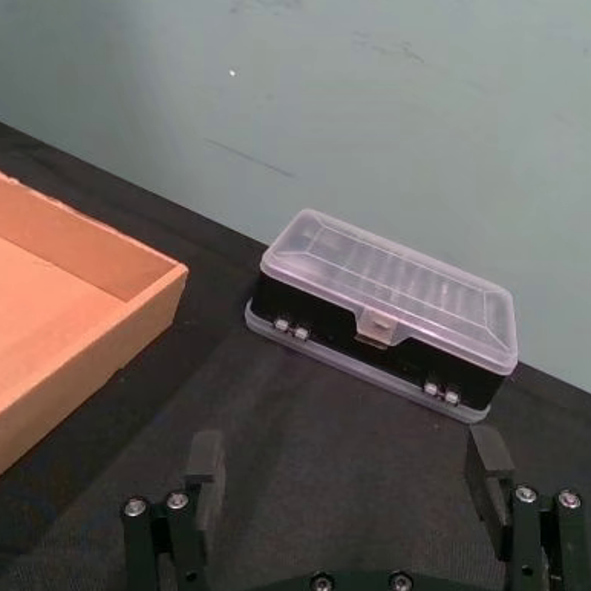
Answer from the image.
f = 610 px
Checking: how far is the box at pixel (368,305) from my camera right now in mm?
=> 340 millimetres or so.
